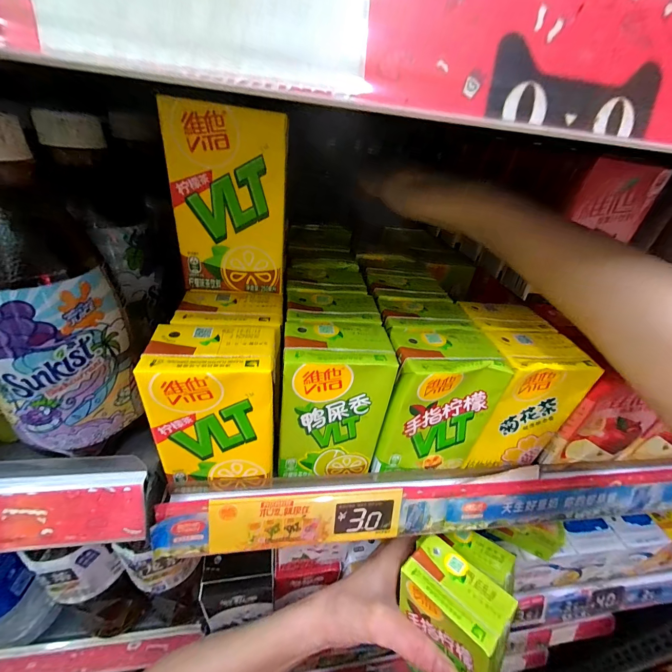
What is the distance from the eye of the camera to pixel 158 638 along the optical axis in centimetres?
32.9

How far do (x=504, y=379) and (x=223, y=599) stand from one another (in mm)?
313

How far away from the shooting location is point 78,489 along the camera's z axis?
17.6 cm

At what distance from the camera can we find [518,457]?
0.24m

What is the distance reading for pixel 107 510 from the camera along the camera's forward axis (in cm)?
18.2

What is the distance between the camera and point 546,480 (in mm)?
246

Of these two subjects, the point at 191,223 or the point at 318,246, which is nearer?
the point at 191,223

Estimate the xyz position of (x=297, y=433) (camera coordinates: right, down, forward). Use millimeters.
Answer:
(-24, 60, 196)

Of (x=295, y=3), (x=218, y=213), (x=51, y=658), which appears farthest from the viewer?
(x=51, y=658)

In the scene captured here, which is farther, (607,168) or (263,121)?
(607,168)

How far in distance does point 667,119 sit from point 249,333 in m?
0.18

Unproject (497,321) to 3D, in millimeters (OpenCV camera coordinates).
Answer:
(117, -11, 230)

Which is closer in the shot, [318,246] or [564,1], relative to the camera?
[564,1]

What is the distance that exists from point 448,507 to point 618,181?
0.26m

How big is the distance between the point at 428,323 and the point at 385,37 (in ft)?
0.53

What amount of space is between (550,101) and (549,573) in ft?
1.57

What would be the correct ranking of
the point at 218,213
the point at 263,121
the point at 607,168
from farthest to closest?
the point at 607,168 > the point at 218,213 > the point at 263,121

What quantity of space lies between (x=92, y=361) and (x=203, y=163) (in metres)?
0.12

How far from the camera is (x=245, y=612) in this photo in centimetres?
31.5

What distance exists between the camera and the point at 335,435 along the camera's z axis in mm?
202

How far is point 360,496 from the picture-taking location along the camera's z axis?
21.9 cm

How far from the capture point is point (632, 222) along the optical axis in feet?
0.77

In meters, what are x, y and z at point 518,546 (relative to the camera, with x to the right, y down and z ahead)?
(0.193, 0.222, 0.335)
